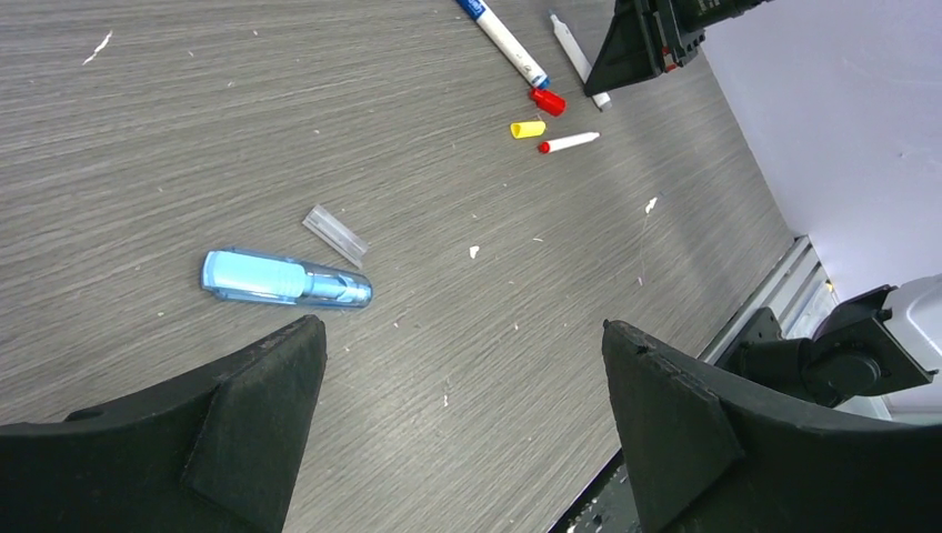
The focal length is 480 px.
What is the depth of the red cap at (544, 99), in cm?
42.8
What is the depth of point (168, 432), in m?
0.070
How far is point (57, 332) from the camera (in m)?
0.207
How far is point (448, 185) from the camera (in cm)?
34.7
